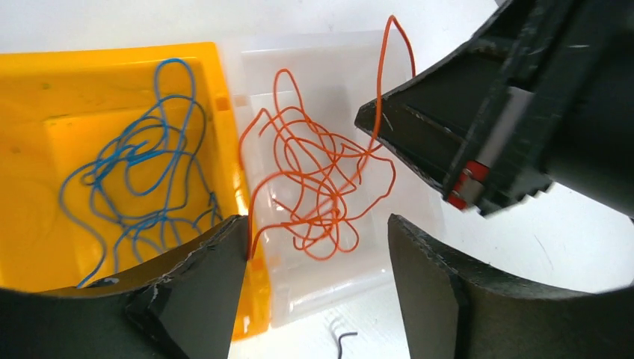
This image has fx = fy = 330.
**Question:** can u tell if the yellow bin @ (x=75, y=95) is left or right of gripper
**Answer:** left

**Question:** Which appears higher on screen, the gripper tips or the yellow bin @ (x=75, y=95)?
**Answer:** the yellow bin @ (x=75, y=95)

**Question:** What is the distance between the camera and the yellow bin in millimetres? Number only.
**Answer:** 181

